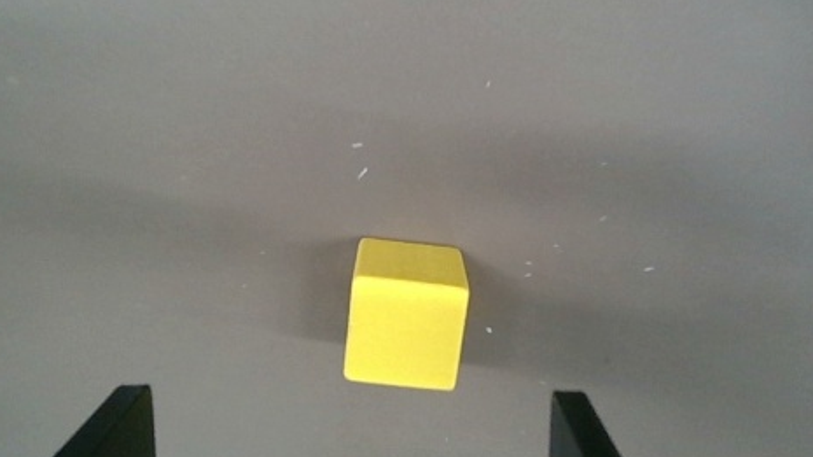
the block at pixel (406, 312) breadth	5.1 cm
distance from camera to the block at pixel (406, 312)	29.3 cm
